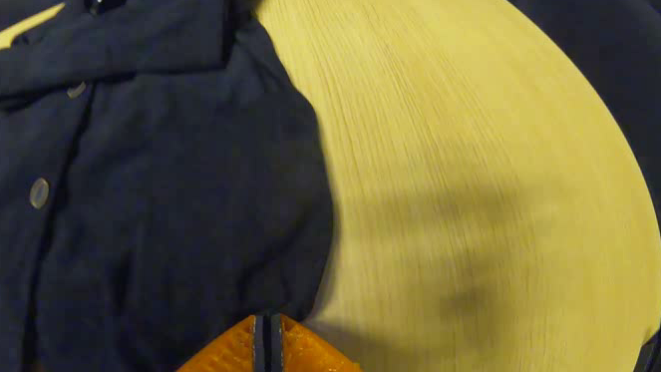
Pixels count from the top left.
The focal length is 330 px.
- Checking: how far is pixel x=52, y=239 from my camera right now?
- ~14.6 cm.
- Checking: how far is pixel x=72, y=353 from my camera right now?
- ~11.7 cm.
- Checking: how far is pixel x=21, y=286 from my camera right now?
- ~12.5 cm.
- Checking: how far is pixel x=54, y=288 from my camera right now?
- ~13.1 cm.
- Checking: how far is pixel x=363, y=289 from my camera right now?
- ~16.3 cm.
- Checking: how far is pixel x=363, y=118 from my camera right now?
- ~22.3 cm.
